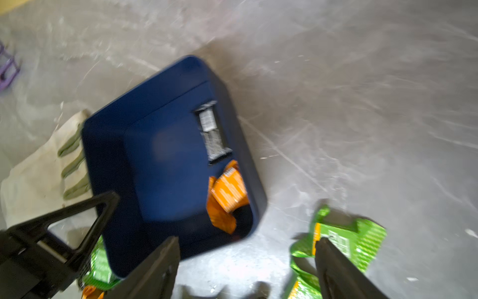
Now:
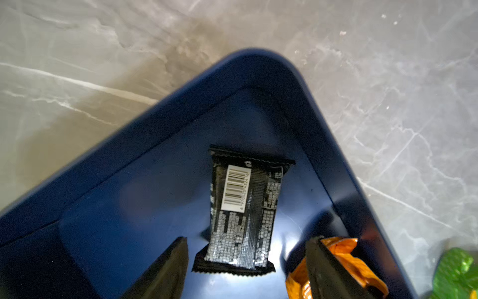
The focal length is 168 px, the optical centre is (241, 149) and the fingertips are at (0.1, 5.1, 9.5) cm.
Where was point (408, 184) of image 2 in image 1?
[301, 154]
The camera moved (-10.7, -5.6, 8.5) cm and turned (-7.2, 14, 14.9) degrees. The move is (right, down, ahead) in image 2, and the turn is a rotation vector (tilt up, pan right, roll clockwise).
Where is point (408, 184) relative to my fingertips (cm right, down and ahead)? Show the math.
Same point in image 1: (301, 154)
Lens distortion: small
Corrected for the turn = (301, 154) rotated by (7.2, -14, -14.9) degrees = (255, 124)
Disparity in x = 255 - 408 = -153 px
Pixels from centre = 255 - 241 = 14 px
Depth = (focal length * move right - pixels from centre * move ahead) / disparity = (168 * (-10.7) - 14 * 8.5) / (-153) = (-1797.6 - 119) / (-153) = -1916.6 / (-153) = 12.5 cm
Right of the camera ≈ 12.4 cm
Down from the camera ≈ 2.4 cm
Offset = (right, down, depth) - fingertips = (12.4, 2.4, 12.5) - (0.1, 5.1, 9.5) = (12.3, -2.7, 3.0) cm
Would the fingertips close on that exact spot? no
